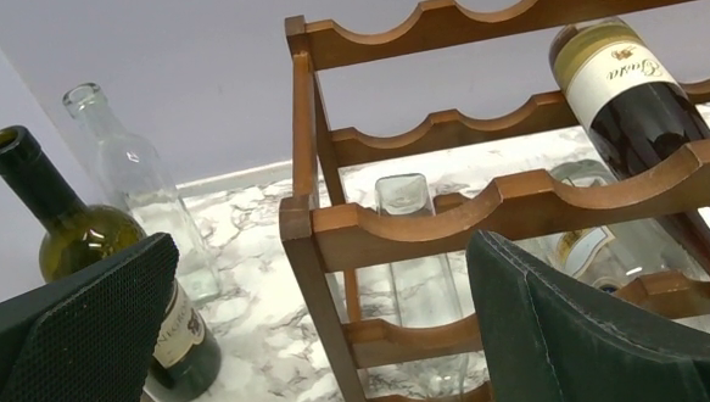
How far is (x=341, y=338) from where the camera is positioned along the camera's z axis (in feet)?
1.052

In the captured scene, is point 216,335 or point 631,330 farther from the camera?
point 216,335

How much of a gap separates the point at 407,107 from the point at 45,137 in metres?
0.444

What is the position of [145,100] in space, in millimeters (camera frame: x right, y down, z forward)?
(-255, -122, 629)

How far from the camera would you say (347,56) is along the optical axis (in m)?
0.422

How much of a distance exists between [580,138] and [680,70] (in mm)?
183

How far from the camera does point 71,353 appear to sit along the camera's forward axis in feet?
0.303

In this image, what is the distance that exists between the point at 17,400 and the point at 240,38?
556 millimetres

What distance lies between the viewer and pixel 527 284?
106mm

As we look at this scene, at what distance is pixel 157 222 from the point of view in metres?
0.472

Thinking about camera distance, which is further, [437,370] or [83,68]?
[83,68]

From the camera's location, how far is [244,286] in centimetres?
57.2

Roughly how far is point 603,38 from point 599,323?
417 mm

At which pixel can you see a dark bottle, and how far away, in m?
(653, 134), 0.383 m

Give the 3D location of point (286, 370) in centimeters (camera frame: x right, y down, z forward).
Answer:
(-6.4, 15.8, 49.7)

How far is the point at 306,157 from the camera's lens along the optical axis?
1.055ft

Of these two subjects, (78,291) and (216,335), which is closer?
(78,291)

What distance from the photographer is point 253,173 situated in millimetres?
702
